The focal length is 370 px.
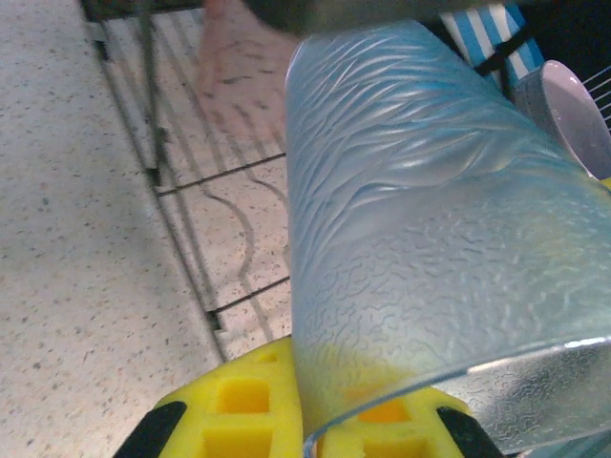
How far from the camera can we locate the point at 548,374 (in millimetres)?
109

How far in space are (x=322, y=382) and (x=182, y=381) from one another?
0.716 ft

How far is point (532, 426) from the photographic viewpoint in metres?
0.113

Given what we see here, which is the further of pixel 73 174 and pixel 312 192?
pixel 73 174

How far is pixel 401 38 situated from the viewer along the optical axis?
4.29 inches

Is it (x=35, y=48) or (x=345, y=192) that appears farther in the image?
(x=35, y=48)

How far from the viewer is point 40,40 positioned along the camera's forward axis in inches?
11.08

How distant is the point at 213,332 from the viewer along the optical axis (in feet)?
0.874

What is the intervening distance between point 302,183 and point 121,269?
0.690ft

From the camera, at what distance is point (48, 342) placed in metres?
0.223

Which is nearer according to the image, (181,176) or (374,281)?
(374,281)

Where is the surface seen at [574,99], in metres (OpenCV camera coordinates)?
(0.324, -0.155, 0.443)

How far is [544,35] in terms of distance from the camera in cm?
67.1

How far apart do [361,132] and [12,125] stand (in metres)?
0.277

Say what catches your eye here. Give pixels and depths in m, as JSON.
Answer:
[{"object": "lavender bowl", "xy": [573, 105], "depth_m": 0.446}]

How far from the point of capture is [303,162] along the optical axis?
94 millimetres

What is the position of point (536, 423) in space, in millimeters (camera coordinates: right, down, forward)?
(71, 60, 113)

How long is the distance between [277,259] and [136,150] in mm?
139
